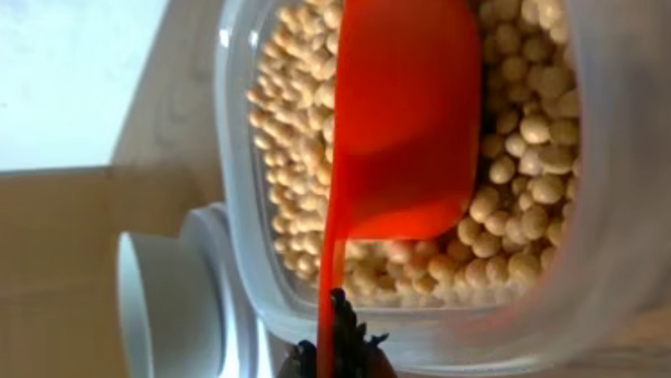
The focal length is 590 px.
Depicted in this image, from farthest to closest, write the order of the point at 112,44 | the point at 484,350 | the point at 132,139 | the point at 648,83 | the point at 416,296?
the point at 132,139
the point at 112,44
the point at 416,296
the point at 484,350
the point at 648,83

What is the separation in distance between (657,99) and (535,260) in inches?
2.28

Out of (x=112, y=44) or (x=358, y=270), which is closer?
(x=358, y=270)

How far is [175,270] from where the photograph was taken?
1.146 feet

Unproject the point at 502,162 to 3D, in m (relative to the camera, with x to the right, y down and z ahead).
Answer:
(0.036, -0.006, 0.128)

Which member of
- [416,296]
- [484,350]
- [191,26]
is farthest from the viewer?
[191,26]

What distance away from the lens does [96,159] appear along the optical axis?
1087 mm

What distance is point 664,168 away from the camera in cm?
7.2

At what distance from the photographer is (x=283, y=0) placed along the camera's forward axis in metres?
0.182

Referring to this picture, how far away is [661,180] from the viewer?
0.237 ft

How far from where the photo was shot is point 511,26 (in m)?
0.124

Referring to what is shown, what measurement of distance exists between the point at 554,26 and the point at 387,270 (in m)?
0.070

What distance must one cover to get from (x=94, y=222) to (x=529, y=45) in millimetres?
1132

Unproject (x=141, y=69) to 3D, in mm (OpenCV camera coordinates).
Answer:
(-248, -153, 738)

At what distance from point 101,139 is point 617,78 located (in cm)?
100.3

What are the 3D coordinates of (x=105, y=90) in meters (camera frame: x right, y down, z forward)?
(-0.314, -0.134, 0.784)

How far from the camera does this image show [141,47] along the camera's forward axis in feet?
2.222

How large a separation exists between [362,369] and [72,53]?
68.8 cm

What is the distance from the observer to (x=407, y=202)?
0.396 feet

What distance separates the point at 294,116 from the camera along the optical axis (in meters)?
0.189

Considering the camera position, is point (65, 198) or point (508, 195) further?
point (65, 198)

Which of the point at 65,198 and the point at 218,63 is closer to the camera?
the point at 218,63
